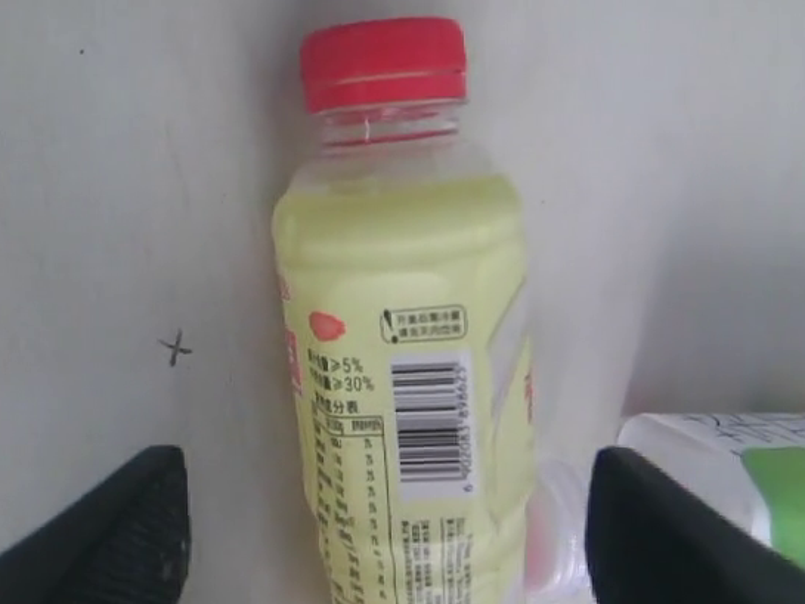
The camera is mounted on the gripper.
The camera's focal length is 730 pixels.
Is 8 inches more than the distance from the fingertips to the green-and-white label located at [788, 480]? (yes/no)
Yes.
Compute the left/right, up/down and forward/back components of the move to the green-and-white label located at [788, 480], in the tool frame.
Right by 4.8 inches, then down by 2.3 inches, then forward by 3.5 inches.
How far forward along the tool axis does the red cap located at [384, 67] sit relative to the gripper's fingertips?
~2.7 inches.
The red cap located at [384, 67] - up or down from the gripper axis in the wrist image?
Up.
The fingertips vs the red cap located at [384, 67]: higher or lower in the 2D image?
Lower.
